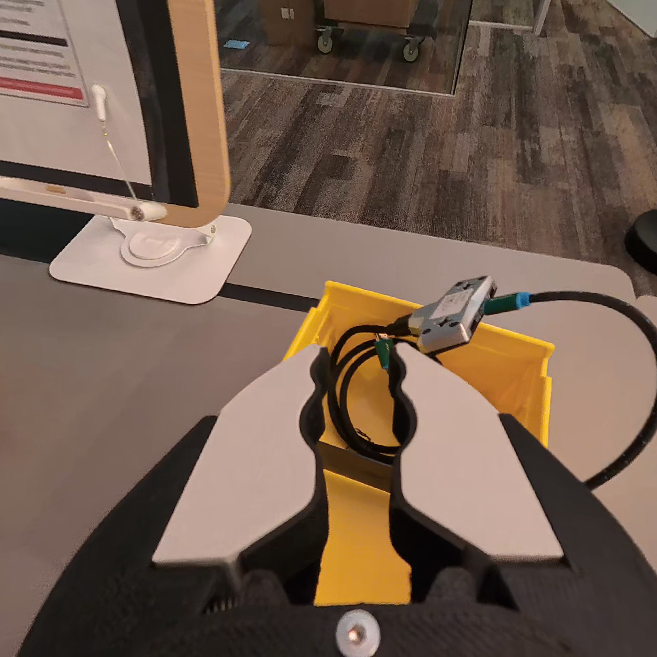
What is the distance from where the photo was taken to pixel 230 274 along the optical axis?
52.4cm

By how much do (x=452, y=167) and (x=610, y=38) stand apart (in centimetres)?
230.6

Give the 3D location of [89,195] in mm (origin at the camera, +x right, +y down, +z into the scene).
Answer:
(-216, -118, 391)

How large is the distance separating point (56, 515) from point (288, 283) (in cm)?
33.7

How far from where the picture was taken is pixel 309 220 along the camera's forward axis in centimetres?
58.6

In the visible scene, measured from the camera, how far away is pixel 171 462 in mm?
83

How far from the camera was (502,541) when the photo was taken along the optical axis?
0.059 metres

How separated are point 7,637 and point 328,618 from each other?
1.301 ft

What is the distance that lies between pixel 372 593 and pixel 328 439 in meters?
0.140

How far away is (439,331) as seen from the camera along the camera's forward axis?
27.0 centimetres

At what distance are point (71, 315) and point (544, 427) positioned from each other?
52.5 centimetres

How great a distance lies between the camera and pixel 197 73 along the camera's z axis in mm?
323

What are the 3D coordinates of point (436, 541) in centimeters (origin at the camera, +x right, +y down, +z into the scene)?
(1.9, 3.8, 6.1)

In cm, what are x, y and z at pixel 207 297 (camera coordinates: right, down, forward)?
(-14.5, -3.3, 49.4)

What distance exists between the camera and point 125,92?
0.342 m

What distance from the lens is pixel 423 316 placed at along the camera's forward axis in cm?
30.7

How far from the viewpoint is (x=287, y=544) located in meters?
0.065
